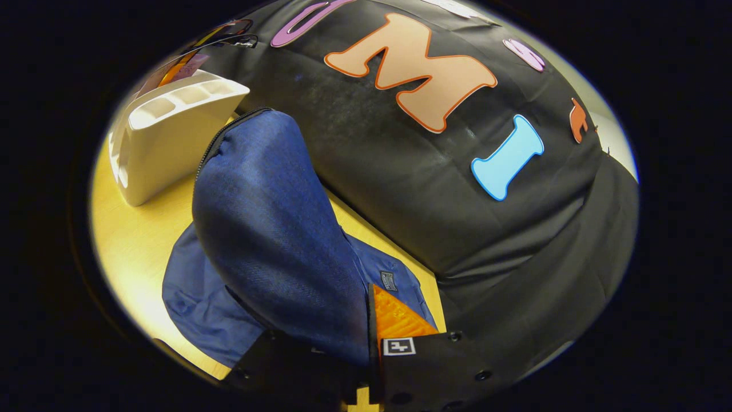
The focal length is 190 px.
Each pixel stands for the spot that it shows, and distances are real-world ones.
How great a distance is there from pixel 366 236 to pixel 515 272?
65.4 cm

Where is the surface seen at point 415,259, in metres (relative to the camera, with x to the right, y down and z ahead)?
(0.173, 0.196, 0.616)

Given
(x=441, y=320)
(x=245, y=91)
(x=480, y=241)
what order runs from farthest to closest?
1. (x=480, y=241)
2. (x=441, y=320)
3. (x=245, y=91)

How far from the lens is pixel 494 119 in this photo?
34.5cm

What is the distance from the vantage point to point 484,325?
1.613 feet

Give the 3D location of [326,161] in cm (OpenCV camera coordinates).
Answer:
(-10.9, -15.0, 46.7)

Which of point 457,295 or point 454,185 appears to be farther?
point 457,295

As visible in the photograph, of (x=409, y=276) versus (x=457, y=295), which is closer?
(x=409, y=276)

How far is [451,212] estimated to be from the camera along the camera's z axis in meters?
0.496

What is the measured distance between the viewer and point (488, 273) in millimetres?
571

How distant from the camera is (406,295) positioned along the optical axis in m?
0.296

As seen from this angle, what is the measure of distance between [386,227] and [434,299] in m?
0.305

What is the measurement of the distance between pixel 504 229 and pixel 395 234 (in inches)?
15.04

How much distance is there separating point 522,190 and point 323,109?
0.639m

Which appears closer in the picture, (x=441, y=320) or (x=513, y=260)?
(x=441, y=320)

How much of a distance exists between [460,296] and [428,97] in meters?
0.818

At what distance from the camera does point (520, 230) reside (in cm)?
48.2

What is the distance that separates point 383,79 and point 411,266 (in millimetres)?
614

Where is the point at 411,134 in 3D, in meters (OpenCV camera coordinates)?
(0.110, -0.213, 0.406)

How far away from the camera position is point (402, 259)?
1.829 feet

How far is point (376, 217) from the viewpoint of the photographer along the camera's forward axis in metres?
0.540

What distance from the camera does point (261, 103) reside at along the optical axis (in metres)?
0.374

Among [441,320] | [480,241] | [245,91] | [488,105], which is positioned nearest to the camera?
[245,91]
